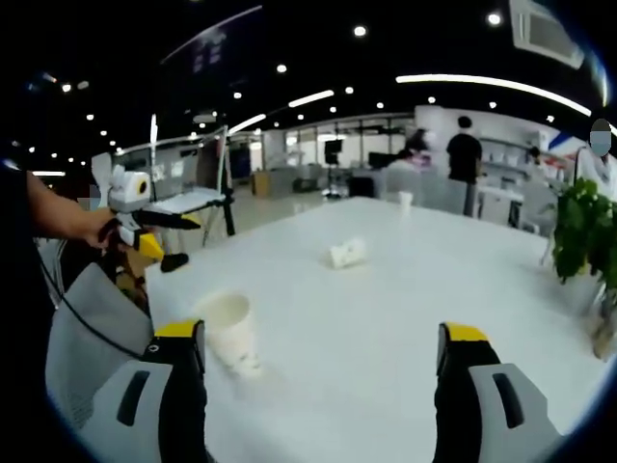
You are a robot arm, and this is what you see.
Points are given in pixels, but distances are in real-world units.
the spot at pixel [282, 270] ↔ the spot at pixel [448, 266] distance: 42 cm
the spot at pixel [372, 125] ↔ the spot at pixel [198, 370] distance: 609 cm
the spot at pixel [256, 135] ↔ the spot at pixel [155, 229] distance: 624 cm
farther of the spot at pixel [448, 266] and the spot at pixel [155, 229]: The spot at pixel [448, 266]
